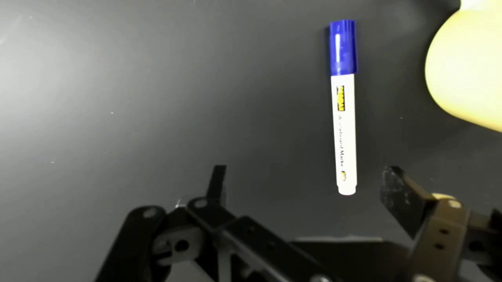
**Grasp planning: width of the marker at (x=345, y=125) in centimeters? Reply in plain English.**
It's about 1.6 cm across.

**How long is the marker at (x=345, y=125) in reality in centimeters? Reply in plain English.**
Maybe 13.0 cm.

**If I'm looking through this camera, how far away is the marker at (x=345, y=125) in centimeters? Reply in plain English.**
The marker at (x=345, y=125) sits about 21.3 cm away.

